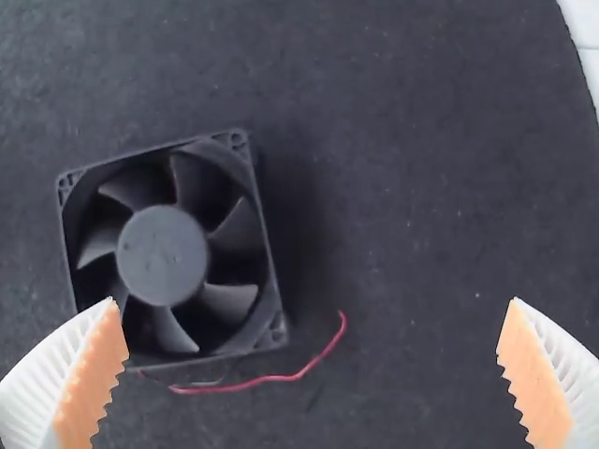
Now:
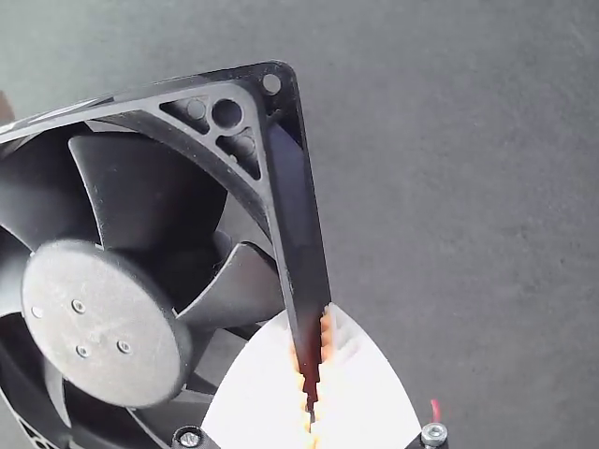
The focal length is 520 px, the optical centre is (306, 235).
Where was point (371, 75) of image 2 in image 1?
[86, 45]
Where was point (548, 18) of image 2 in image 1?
out of view
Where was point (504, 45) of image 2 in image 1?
out of view
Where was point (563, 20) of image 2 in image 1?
out of view
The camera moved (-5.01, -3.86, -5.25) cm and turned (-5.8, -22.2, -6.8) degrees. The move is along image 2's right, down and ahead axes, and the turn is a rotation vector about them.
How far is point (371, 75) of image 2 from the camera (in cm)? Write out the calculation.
Same point in image 1: (86, 45)
Lens distortion: too large to triangulate
Depth by eye ≈ 31.1 cm
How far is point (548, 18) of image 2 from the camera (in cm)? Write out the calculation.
Same point in image 1: out of view, so can't triangulate
Depth by eye ≈ 26.4 cm
